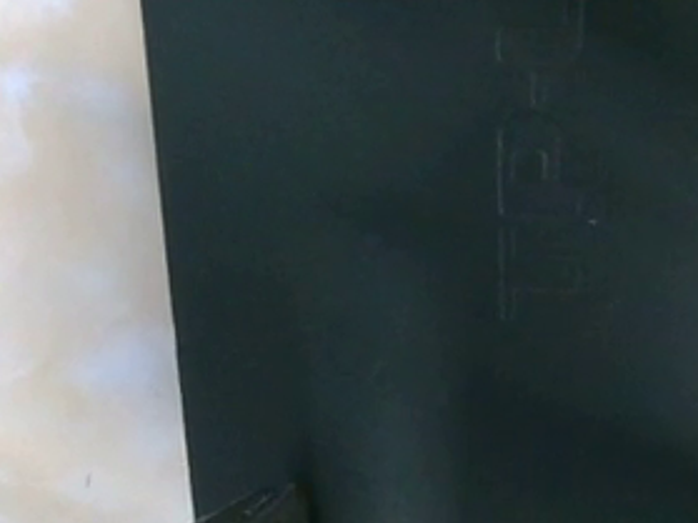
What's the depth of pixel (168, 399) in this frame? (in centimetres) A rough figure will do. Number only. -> 19
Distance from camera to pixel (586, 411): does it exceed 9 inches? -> nope
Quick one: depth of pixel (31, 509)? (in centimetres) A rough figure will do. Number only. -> 20
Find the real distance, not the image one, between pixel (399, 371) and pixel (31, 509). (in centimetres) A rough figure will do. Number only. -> 8
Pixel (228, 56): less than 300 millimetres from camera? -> yep
